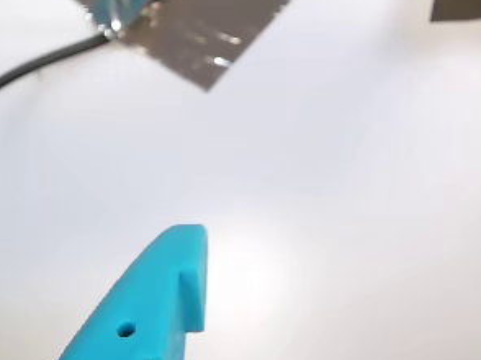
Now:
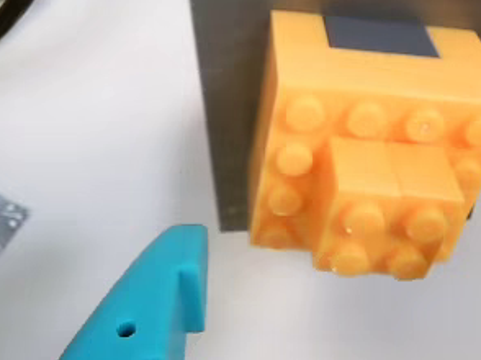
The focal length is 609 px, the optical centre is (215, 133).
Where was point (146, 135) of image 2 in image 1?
out of view
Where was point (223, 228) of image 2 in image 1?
[433, 18]
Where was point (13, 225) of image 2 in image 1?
[275, 13]
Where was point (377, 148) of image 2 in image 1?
out of view
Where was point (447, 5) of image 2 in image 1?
out of view
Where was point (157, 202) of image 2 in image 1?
out of view
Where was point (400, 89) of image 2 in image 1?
out of view
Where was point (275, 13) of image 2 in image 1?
out of view
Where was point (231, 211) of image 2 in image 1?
[443, 1]
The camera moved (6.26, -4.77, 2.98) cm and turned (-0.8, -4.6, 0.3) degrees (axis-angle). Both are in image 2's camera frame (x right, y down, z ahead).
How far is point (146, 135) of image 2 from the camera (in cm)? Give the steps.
Same point in image 1: out of view, so can't triangulate
Depth ≈ 10.1 cm
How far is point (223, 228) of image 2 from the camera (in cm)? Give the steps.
Same point in image 1: (433, 18)
Lens distortion: small
Corrected for the turn = (433, 18) rotated by (0.8, 4.6, -0.3) degrees = (490, 4)
Shift in x = 490 - 223 = 267 px
Pixels from centre = 490 - 215 = 275 px
Depth = (focal length * move right - pixels from centre * move ahead) / shift = (609 * 6.26 - 275 * 2.98) / 267 = (3812.34 - 819.5) / 267 = 2992.84 / 267 = 11.2 cm
